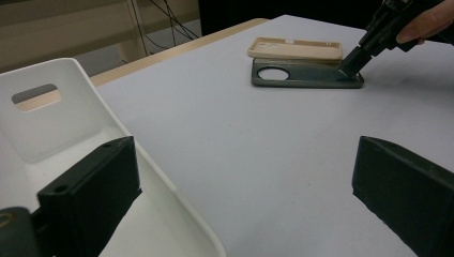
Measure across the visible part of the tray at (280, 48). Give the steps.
Real size ≈ 17.1 cm
Opposite edges: (251, 47), (342, 51)
Size in pixels = √((342 - 251)² + (51 - 47)²) = 91 px
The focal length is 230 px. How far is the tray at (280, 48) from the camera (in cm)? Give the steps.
Depth = focal length × real size / size in pixels = 230 × 17.1 / 91 = 43.2 cm
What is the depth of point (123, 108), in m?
0.331
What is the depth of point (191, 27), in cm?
183.2
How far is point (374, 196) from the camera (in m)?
0.083
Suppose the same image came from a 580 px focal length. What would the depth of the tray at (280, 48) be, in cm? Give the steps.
Depth = focal length × real size / size in pixels = 580 × 17.1 / 91 = 109.0 cm
